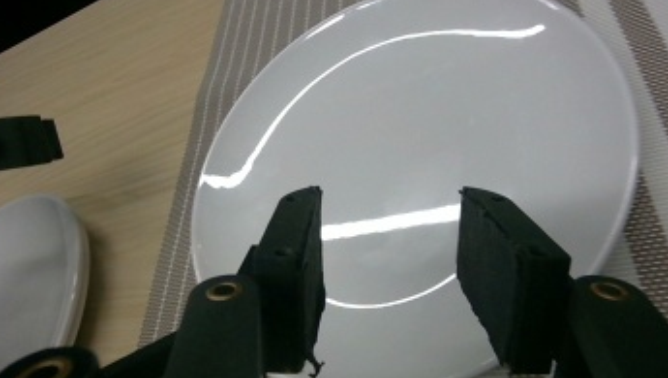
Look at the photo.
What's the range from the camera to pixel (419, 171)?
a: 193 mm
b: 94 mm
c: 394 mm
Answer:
a
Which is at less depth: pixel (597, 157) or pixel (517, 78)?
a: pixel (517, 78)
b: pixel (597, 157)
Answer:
b
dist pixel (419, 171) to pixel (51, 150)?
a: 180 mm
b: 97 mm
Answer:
a
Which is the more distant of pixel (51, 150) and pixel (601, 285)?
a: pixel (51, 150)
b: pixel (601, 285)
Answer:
a
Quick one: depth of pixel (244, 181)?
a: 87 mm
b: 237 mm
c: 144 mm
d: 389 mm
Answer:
b
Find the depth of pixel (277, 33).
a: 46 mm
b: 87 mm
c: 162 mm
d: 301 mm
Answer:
d
